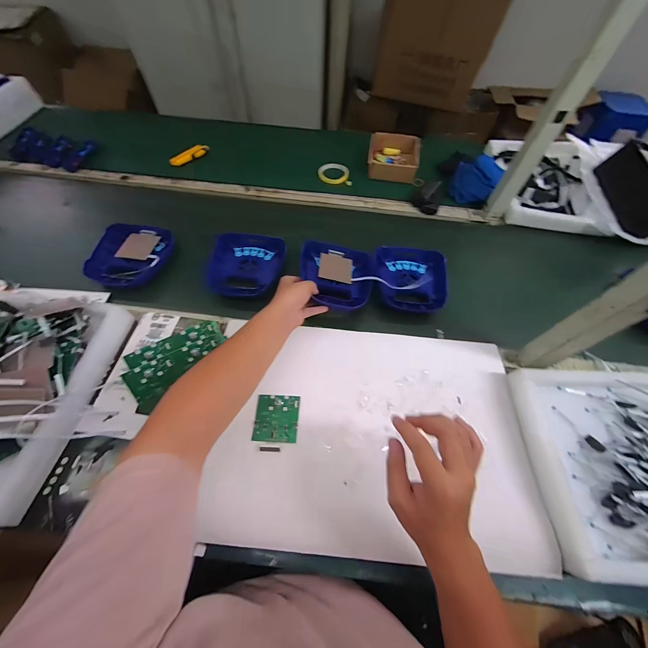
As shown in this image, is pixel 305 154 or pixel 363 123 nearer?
pixel 305 154

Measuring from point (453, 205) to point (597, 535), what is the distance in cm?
76.1

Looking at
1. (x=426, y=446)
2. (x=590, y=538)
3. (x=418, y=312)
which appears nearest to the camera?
(x=426, y=446)

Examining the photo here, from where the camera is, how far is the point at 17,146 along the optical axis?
85.1cm

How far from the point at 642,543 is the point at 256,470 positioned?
54.8cm

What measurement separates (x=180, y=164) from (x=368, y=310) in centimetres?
72.9

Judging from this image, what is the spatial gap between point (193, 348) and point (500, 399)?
555 millimetres

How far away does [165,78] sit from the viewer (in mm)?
1681

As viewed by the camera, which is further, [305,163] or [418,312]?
[305,163]

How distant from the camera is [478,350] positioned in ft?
1.837

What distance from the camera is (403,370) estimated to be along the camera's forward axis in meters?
0.539

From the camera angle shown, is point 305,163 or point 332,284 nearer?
point 332,284

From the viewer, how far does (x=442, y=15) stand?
1.324m

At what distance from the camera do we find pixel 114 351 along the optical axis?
52.9 cm

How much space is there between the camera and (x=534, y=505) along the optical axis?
1.400 ft

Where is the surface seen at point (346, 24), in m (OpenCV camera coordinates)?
(0.117, -1.577, 1.475)

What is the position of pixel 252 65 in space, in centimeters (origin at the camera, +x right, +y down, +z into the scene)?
(-39.8, -144.5, 156.5)

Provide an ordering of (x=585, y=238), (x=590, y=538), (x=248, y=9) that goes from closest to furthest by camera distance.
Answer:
(x=590, y=538)
(x=585, y=238)
(x=248, y=9)

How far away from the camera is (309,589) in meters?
0.393

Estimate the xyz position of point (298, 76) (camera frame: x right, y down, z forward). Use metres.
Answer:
(-0.149, -1.446, 1.635)

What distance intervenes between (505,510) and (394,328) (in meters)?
0.357

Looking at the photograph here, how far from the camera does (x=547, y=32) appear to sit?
4.629 ft

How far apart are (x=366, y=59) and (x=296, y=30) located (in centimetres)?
43.3
